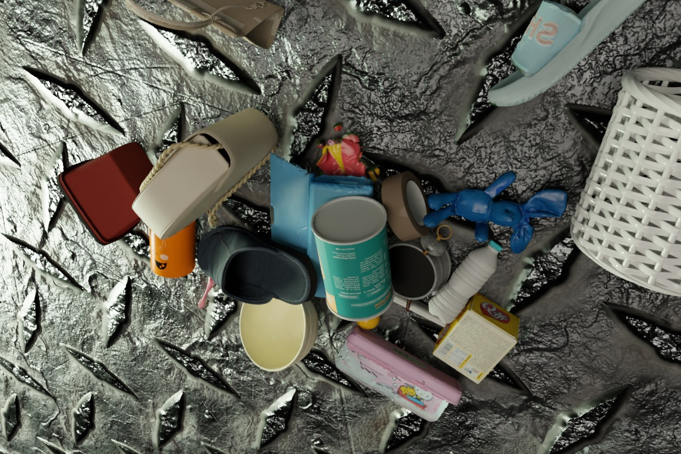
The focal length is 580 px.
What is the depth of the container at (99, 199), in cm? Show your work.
Opposite edges: (75, 211), (152, 165)
Actual size ≈ 15.7 cm
Size in the image = √((152 − 75)² + (211 − 165)²) = 90 px
Distance = focal length × actual size ÷ size in the image = 580 × 15.7 ÷ 90 = 101.2 cm
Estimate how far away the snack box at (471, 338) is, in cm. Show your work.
Opposite edges: (504, 309), (451, 367)
Actual size ≈ 11.8 cm
Size in the image = √((504 − 451)² + (367 − 309)²) = 79 px
Distance = focal length × actual size ÷ size in the image = 580 × 11.8 ÷ 79 = 86.6 cm
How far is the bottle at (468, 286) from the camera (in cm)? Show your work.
Opposite edges: (497, 243), (437, 317)
Actual size ≈ 13.7 cm
Size in the image = √((497 − 437)² + (317 − 243)²) = 95 px
Distance = focal length × actual size ÷ size in the image = 580 × 13.7 ÷ 95 = 83.6 cm
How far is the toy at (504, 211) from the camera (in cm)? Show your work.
Opposite edges: (423, 223), (567, 195)
Actual size ≈ 19.7 cm
Size in the image = √((567 − 423)² + (223 − 195)²) = 147 px
Distance = focal length × actual size ÷ size in the image = 580 × 19.7 ÷ 147 = 77.7 cm
